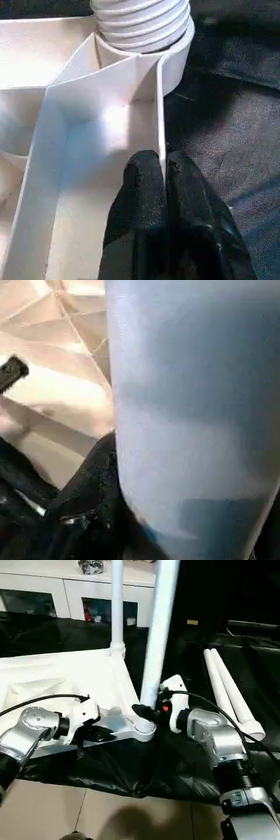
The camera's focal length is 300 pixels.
**For the spot at x=124, y=460 and the spot at x=19, y=440, which is farther from the camera?**
The spot at x=19, y=440 is more distant.

**Please verify whether the lens is less than 90 centimetres from the spot at x=67, y=282.**
Yes.

**What's the depth to the leg near x=225, y=396 (cm)?**
Roughly 4.6 centimetres.

**State how much farther from the camera the spot at x=128, y=498 is than the spot at x=212, y=420. (Unit: cm)**
2.1 centimetres behind.

**How much distance separates the camera from the spot at x=123, y=453 (cm)?**
It's about 6.5 centimetres away.

**Determine the distance from the spot at x=67, y=282 to the leg near x=225, y=396. (Unit: cm)**
Around 51.7 centimetres.

